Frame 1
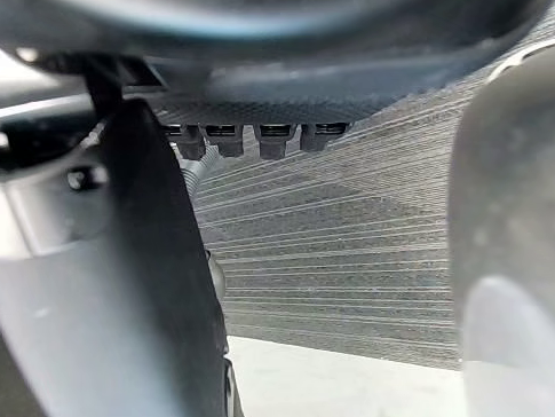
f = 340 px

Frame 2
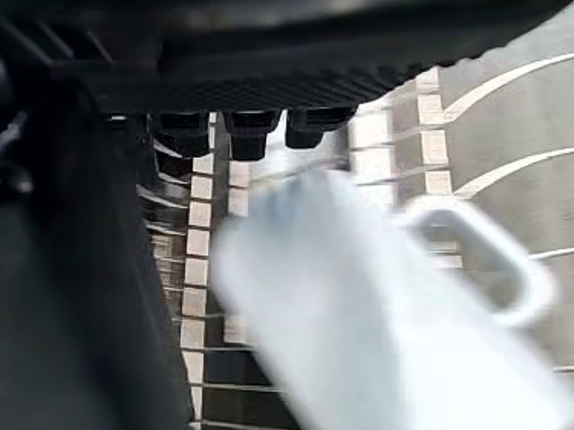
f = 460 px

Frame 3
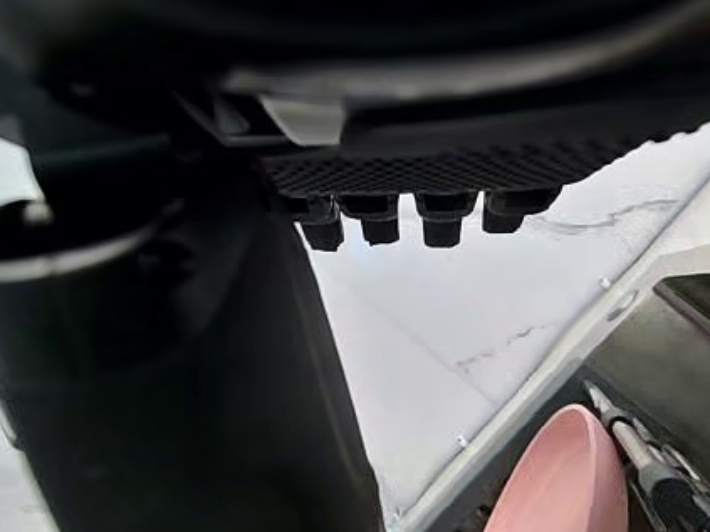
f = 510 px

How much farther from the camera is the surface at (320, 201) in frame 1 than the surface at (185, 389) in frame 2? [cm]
66.9 centimeters
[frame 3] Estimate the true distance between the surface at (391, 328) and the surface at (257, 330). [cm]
46.2 centimeters
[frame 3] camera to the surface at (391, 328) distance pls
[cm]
51.2 centimeters
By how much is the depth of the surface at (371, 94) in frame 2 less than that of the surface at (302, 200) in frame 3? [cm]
2.4 centimeters
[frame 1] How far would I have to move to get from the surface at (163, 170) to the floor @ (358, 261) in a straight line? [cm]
71.0 centimeters
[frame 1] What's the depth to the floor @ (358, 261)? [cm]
73.8 centimeters
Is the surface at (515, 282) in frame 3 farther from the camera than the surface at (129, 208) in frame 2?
yes
